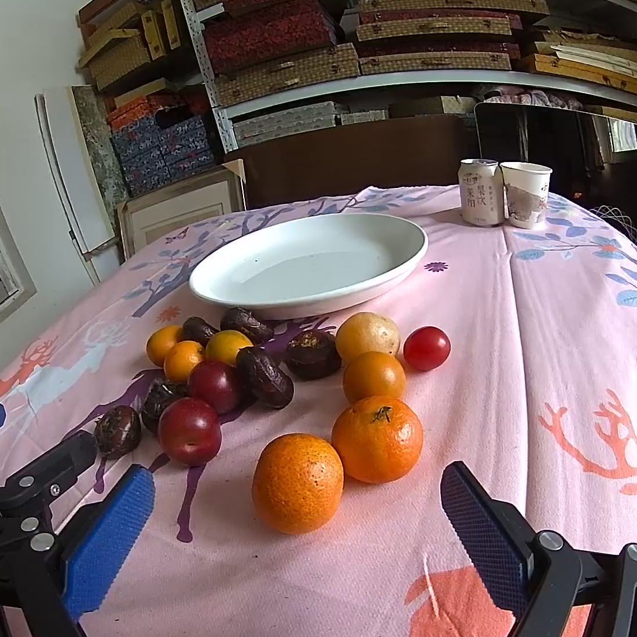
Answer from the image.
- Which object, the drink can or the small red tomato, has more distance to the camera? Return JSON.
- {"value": "drink can"}
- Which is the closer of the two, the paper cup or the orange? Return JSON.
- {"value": "orange"}
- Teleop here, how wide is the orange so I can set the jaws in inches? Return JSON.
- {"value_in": 1.5}
